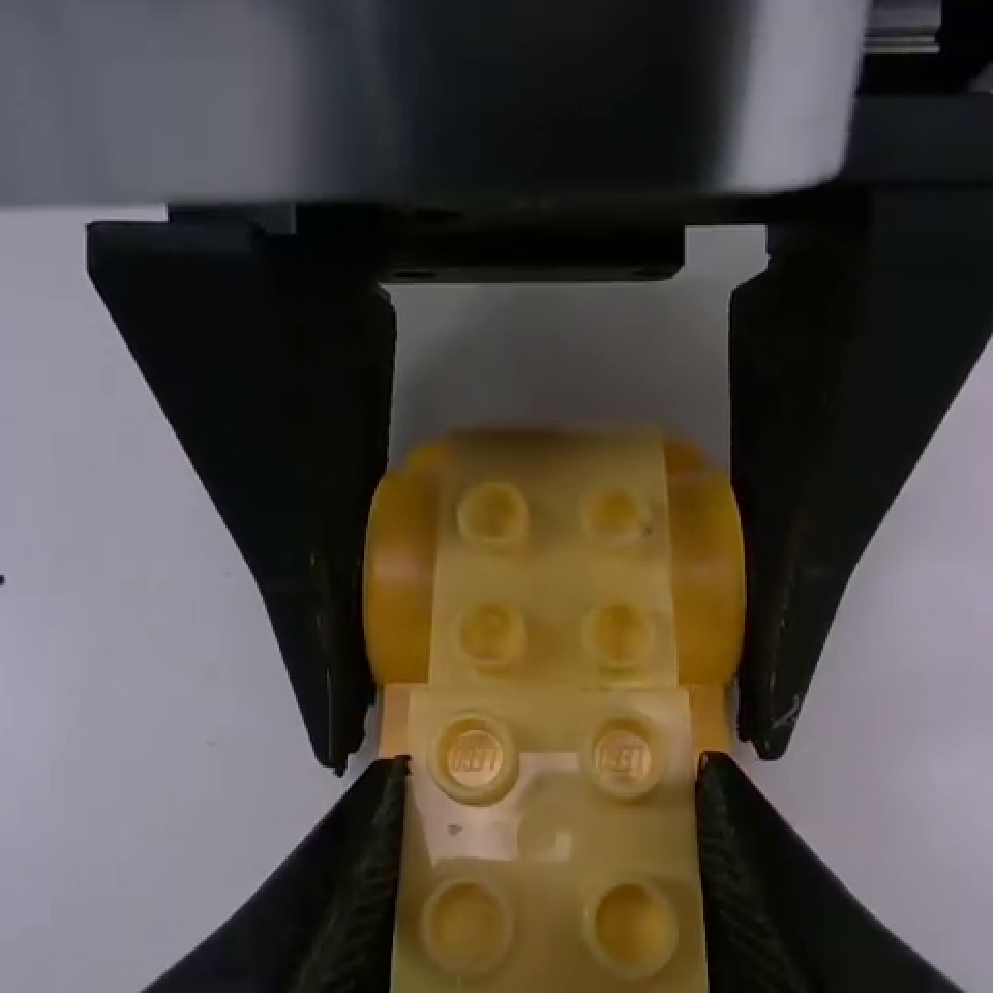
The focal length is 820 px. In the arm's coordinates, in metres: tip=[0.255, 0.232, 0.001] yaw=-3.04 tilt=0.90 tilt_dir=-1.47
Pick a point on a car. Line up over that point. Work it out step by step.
Car: at (553, 559)
Going straight down, the gripper lands at: (554, 803)
Offset right in the picture ≈ 0.000 m
Offset up in the picture ≈ 0.029 m
Picture right, in the arm's axes = (cos(yaw), sin(yaw)) = (cos(-3.04), sin(-3.04)) = (-0.995, -0.101)
Picture up, in the arm's axes = (-sin(yaw), cos(yaw)) = (0.101, -0.995)
Move = offset right × picture right + offset up × picture up = 0.000 × (-0.995, -0.101) + 0.029 × (0.101, -0.995) = (0.003, -0.029) m
Goal = tip + move = (0.255, 0.232) + (0.003, -0.029) = (0.258, 0.203) m
Length of the move = √(0.003² + (-0.029)²) = 0.029 m
Already lined up (within 0.02 m)? 0.029 ≥ 0.02, so no
